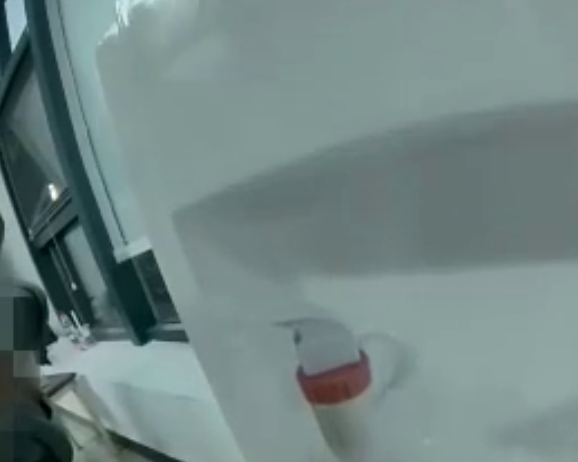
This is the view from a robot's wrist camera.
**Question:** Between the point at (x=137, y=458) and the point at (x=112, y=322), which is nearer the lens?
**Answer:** the point at (x=137, y=458)

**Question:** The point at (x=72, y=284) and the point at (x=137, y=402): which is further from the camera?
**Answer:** the point at (x=72, y=284)

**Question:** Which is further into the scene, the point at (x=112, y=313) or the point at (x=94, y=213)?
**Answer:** the point at (x=112, y=313)

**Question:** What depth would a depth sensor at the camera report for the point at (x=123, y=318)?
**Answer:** 1.36 m

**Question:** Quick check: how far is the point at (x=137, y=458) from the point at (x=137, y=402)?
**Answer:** 0.41 m

